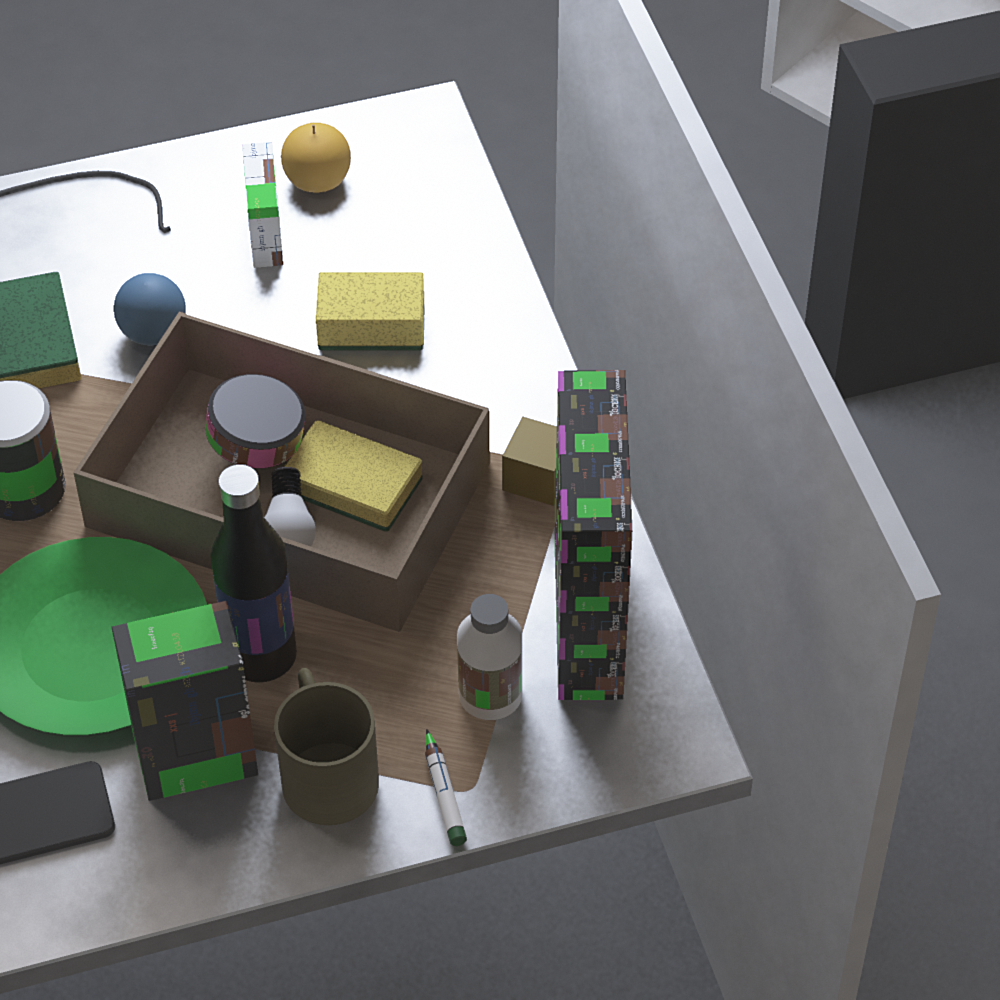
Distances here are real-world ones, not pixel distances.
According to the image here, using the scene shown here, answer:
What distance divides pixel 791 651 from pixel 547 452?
0.948ft

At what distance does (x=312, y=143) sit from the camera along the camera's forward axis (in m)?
2.521

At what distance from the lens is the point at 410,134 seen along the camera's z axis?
2616 mm

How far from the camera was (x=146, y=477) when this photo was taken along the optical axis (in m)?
2.342

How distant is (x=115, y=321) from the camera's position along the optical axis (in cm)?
246.3

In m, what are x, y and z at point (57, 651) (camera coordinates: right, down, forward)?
(-0.371, 0.127, 2.224)

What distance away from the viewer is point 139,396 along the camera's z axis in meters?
2.329

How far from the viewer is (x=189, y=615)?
205.5 centimetres

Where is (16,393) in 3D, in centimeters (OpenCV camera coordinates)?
(-41.2, -9.1, 226.2)

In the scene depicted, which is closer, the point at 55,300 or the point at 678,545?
the point at 55,300

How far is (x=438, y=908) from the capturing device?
3039 millimetres

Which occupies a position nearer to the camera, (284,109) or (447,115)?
(447,115)

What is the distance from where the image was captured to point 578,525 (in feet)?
6.628

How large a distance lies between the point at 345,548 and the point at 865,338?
1.309 m

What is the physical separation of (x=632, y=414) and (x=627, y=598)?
26.77 inches

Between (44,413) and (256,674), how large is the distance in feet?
0.951

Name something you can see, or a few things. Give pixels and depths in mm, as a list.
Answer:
- bottle (490,659): 2118 mm
- plate (74,629): 2238 mm

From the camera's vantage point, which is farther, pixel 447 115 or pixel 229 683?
pixel 447 115
